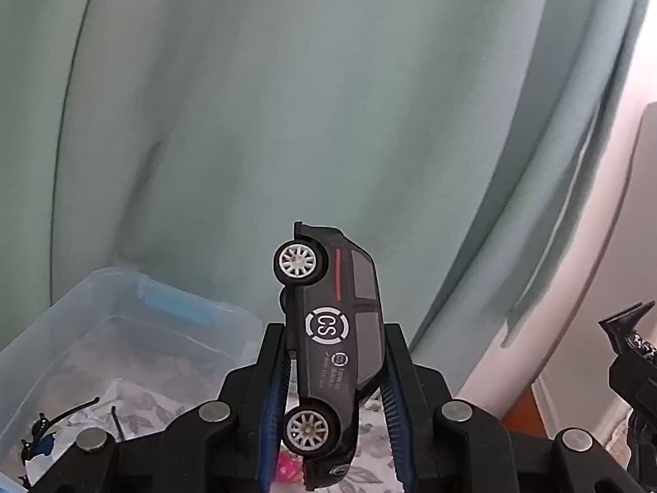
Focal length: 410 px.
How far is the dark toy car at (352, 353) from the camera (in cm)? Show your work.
Actual size ≈ 2.2 cm
Opposite edges: (294, 356), (384, 352)
Apparent size = √((384 - 294)² + (356 - 352)²) = 90 px
Depth = focal length × actual size / apparent size = 410 × 2.2 / 90 = 10.0 cm
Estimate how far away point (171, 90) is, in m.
0.388
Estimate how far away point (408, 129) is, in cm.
40.4
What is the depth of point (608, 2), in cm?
30.8
